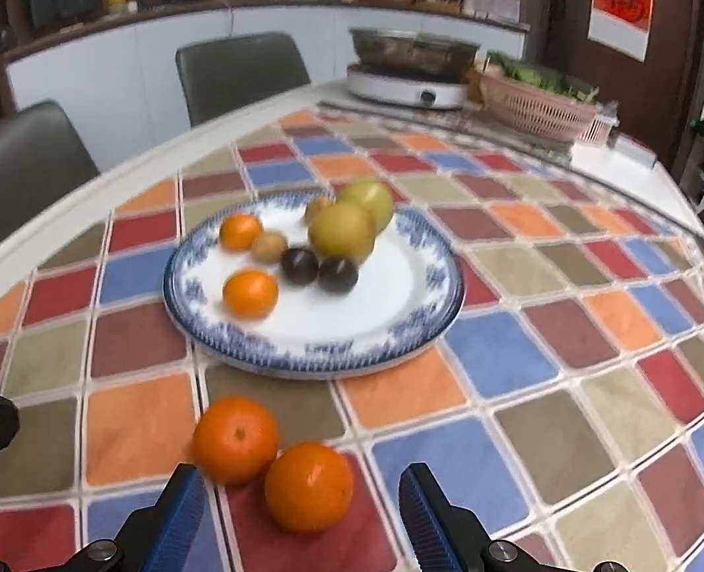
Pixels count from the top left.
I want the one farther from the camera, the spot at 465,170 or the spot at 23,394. spot at 465,170
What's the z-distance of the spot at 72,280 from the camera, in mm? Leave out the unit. 291
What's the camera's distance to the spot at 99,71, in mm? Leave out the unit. 803
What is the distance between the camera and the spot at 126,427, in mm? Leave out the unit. 190
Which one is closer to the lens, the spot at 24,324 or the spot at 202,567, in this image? spot at 202,567
